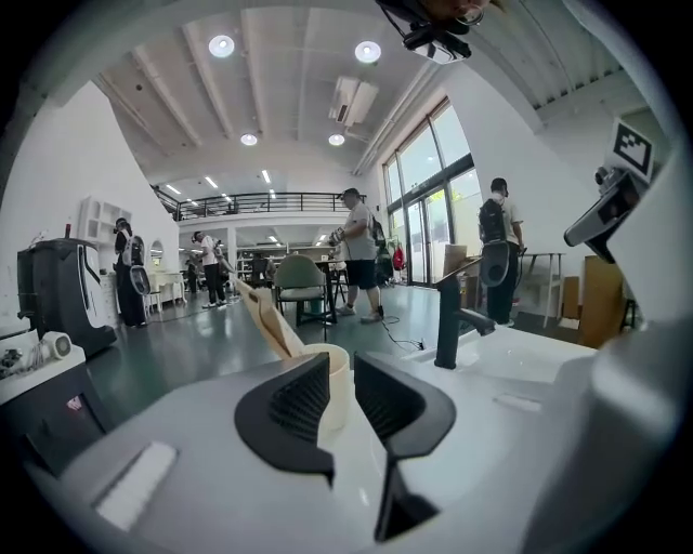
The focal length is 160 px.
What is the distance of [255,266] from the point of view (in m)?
3.767

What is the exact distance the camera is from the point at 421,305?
2478 millimetres

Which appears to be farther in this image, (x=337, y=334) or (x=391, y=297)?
(x=391, y=297)

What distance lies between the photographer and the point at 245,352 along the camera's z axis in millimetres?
1197

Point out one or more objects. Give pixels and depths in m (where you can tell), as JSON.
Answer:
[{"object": "cream cup", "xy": [340, 395]}, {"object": "white sink counter", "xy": [505, 347]}, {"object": "faucet", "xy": [446, 325], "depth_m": 0.261}]

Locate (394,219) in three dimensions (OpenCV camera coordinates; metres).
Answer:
(1.827, -1.903, 5.315)

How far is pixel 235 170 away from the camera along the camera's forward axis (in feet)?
17.778

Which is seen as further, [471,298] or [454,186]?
[454,186]

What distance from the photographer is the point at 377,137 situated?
4363mm

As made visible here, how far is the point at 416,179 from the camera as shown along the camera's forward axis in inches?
158.97

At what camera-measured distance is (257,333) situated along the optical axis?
63.52 inches

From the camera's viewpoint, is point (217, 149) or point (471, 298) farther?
point (217, 149)

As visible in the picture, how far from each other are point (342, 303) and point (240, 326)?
172.0 cm

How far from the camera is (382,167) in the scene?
18.105ft

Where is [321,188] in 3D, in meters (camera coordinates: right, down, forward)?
(-0.854, -3.563, 6.314)

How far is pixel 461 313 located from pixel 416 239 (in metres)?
4.686

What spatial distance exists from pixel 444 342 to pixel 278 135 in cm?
797.9

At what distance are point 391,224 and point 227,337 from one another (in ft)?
18.330
